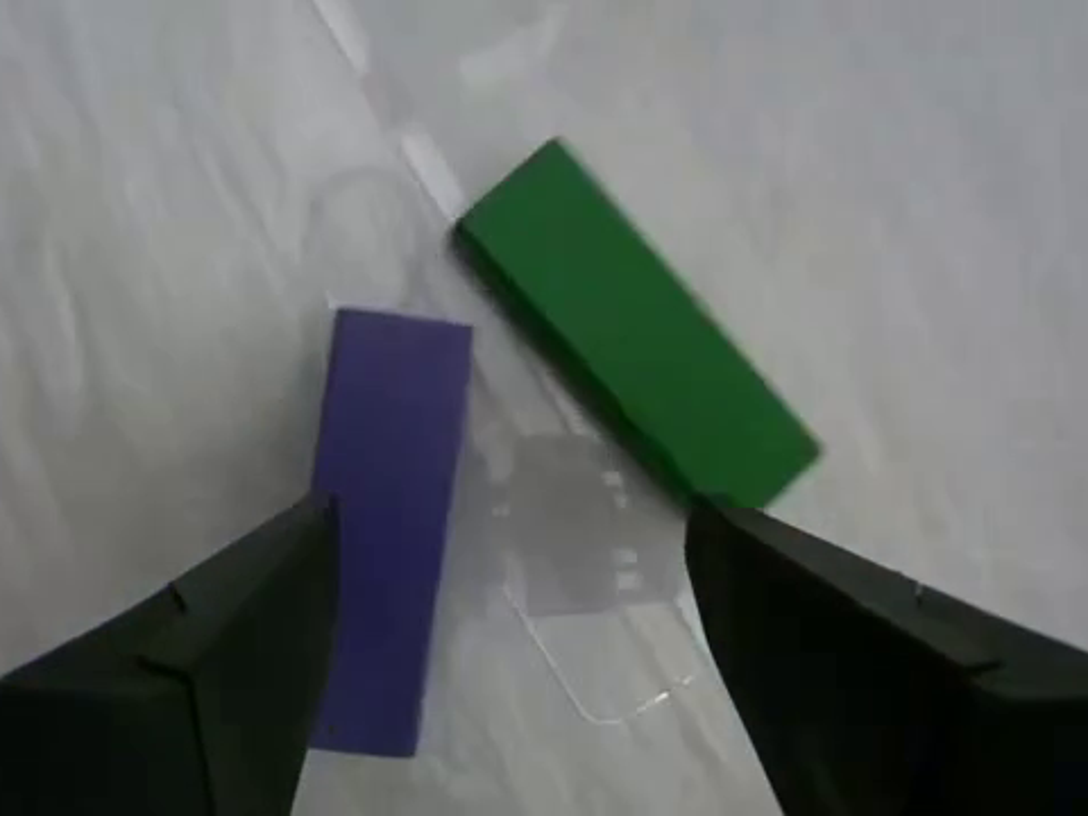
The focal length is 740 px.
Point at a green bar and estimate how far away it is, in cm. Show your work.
Position in the image: (633, 352)
Opposite edges: (499, 181), (772, 500)
Apparent span = sqrt((772 - 499)^2 + (500 - 181)^2) = 420 px
True span ≈ 7.7 cm
Distance from the camera = focal length * true span / apparent span = 740 * 7.7 / 420 = 13.6 cm
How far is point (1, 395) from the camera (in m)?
0.140
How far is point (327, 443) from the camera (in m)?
0.131
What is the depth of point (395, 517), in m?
0.132
